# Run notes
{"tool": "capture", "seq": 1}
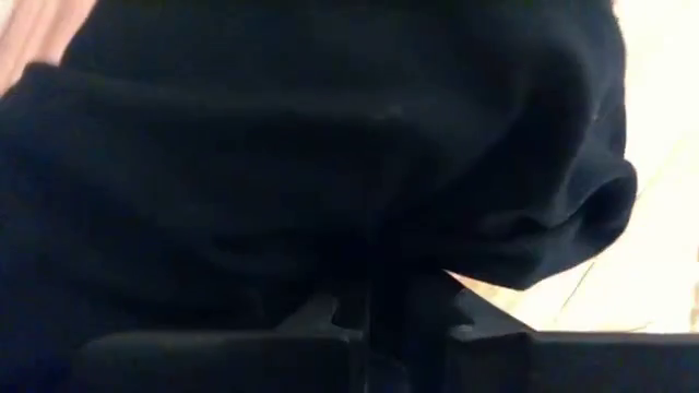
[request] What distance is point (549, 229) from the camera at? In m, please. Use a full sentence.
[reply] In camera coordinates, point (549, 229) has a depth of 0.098 metres.
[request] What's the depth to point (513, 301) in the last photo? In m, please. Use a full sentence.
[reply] Point (513, 301) in the last photo lies at roughly 0.131 metres from the camera.
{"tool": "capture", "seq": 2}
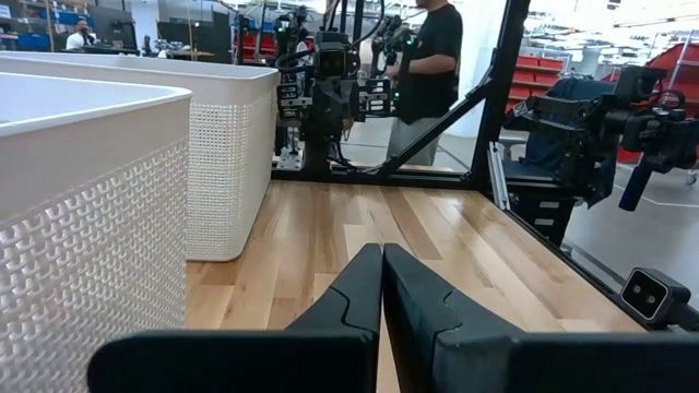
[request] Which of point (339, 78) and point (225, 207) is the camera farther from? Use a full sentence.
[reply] When point (339, 78) and point (225, 207) are compared by camera distance, the farther is point (339, 78).
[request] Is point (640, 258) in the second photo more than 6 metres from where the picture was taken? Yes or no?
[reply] No
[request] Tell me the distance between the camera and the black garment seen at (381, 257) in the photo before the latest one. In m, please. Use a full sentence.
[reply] The distance from the camera to the black garment seen at (381, 257) in the photo before the latest one is 0.097 metres.
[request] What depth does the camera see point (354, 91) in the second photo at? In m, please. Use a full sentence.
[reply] Measured from the camera, point (354, 91) in the second photo is 0.582 metres away.
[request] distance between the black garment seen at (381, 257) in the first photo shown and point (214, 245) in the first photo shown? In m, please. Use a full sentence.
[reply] Between the black garment seen at (381, 257) in the first photo shown and point (214, 245) in the first photo shown, the distance is 0.045 metres.
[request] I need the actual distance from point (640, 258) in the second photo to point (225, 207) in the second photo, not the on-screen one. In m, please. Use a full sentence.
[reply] The 3D distance between point (640, 258) in the second photo and point (225, 207) in the second photo comes to 3.376 metres.
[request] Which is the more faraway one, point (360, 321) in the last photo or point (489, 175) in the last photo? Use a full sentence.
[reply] Checking point (360, 321) in the last photo against point (489, 175) in the last photo, the farther from the camera turns out to be point (489, 175) in the last photo.
